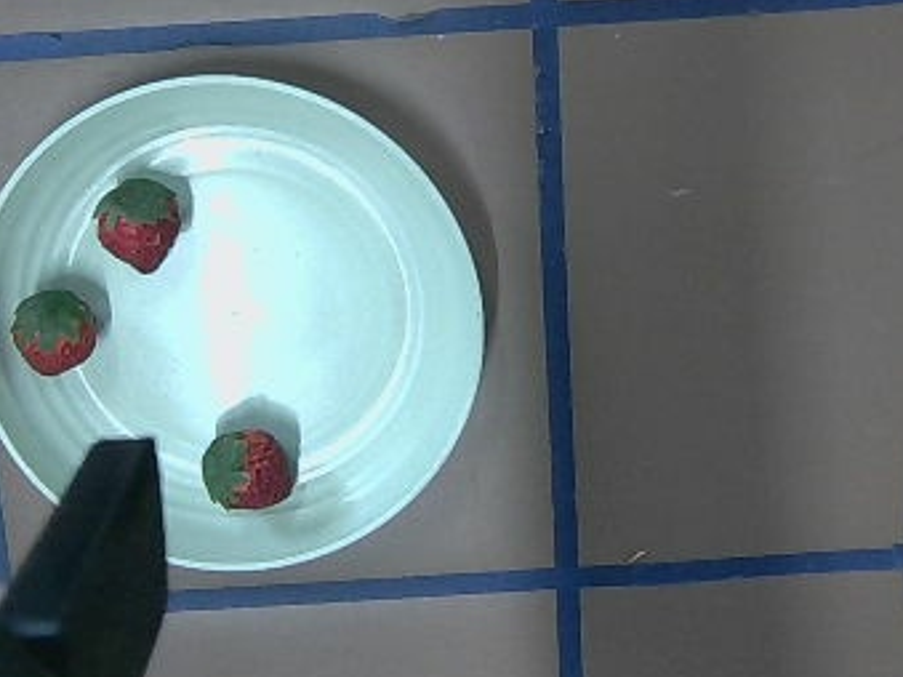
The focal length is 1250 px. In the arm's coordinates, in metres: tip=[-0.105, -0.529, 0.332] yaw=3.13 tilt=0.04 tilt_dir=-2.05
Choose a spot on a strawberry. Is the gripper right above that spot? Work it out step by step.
Strawberry: at (249, 470)
Spot straight below the gripper: (480, 111)
Gap right in the picture ≈ -0.092 m
Gap up in the picture ≈ -0.137 m
Picture right, in the arm's axes = (cos(yaw), sin(yaw)) = (cos(3.13), sin(3.13)) = (-1.000, 0.012)
Picture up, in the arm's axes = (-sin(yaw), cos(yaw)) = (-0.012, -1.000)
Move = gap right * picture right + gap up * picture up = -0.092 * (-1.000, 0.012) + (-0.137) * (-0.012, -1.000) = (0.094, 0.136) m
Target = tip + move = (-0.105, -0.529) + (0.094, 0.136) = (-0.011, -0.393) m
Distance to move = sqrt(0.094^2 + 0.136^2) = 0.165 m
Lined up (within 0.02 m)? 0.165 >= 0.02, so no
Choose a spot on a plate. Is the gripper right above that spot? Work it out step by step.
Plate: at (307, 315)
Spot straight below the gripper: (480, 111)
Gap right in the picture ≈ -0.070 m
Gap up in the picture ≈ -0.081 m
Picture right, in the arm's axes = (cos(yaw), sin(yaw)) = (cos(3.13), sin(3.13)) = (-1.000, 0.012)
Picture up, in the arm's axes = (-sin(yaw), cos(yaw)) = (-0.012, -1.000)
Move = gap right * picture right + gap up * picture up = -0.070 * (-1.000, 0.012) + (-0.081) * (-0.012, -1.000) = (0.071, 0.080) m
Target = tip + move = (-0.105, -0.529) + (0.071, 0.080) = (-0.034, -0.449) m
Distance to move = sqrt(0.071^2 + 0.080^2) = 0.107 m
Lined up (within 0.02 m)? 0.107 >= 0.02, so no
